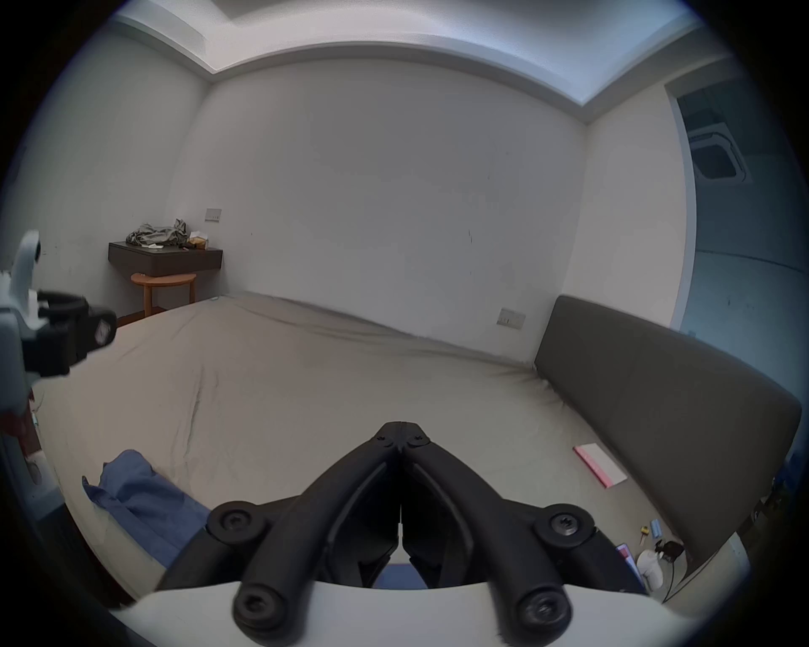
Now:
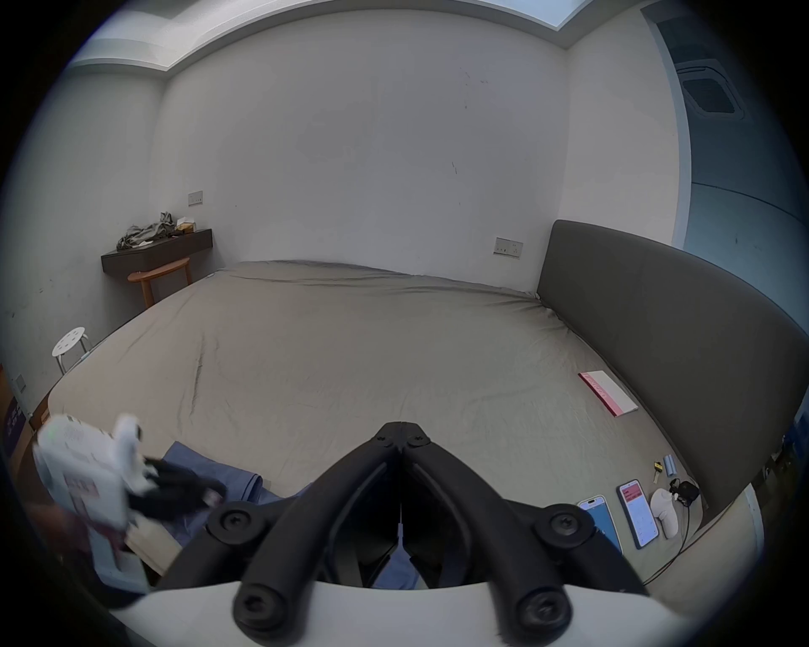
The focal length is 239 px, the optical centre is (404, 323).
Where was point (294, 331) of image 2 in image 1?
[299, 382]
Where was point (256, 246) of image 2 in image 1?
[264, 279]
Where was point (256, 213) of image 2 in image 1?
[270, 246]
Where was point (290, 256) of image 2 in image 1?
[297, 296]
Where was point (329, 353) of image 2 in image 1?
[335, 413]
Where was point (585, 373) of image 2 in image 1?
[579, 447]
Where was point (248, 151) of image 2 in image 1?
[274, 181]
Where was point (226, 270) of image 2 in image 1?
[231, 297]
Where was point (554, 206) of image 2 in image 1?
[558, 281]
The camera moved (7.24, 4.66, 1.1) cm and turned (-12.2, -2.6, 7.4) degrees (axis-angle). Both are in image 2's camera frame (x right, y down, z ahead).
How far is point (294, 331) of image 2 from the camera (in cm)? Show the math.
In image 1: (299, 382)
Lens distortion: too large to triangulate
Estimated depth ≈ 70.4 cm
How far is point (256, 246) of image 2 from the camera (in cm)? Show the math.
In image 1: (264, 279)
Lens distortion: too large to triangulate
Estimated depth ≈ 133.3 cm
